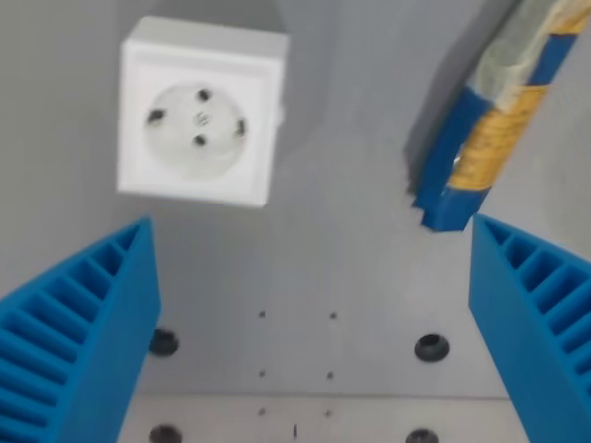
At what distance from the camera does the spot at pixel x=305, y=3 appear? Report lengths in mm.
341 mm.
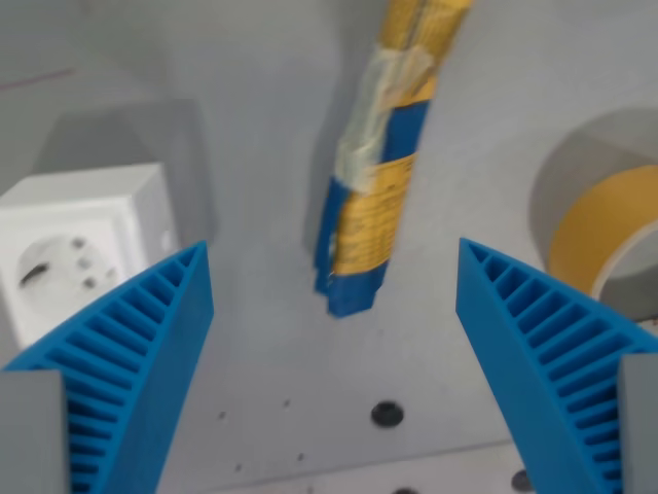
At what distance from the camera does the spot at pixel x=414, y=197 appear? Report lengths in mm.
290 mm.
